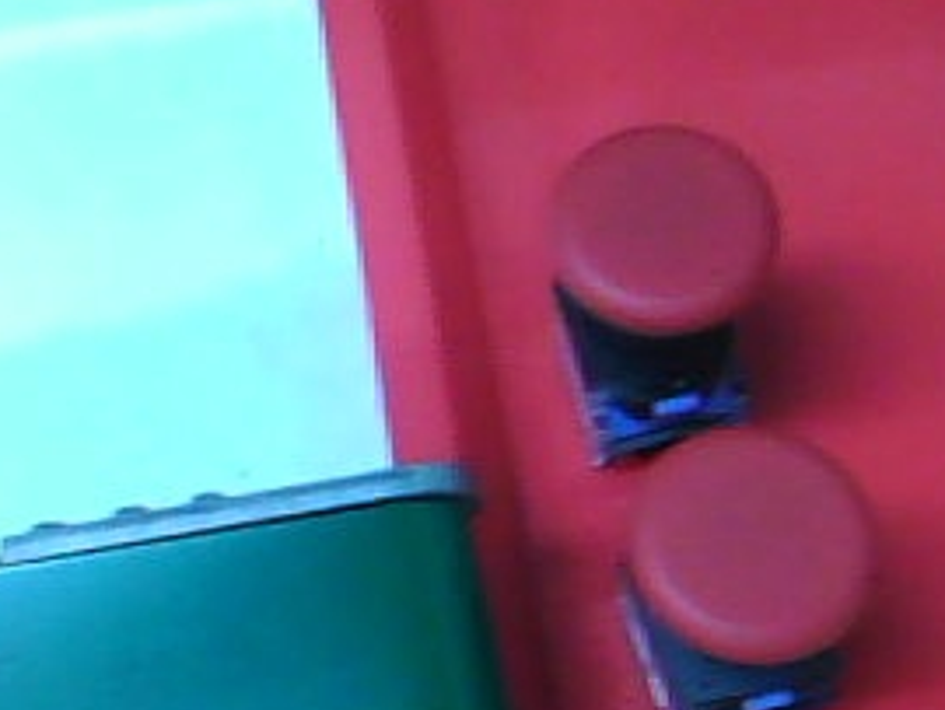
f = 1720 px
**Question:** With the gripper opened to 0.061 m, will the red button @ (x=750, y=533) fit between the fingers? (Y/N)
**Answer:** Y

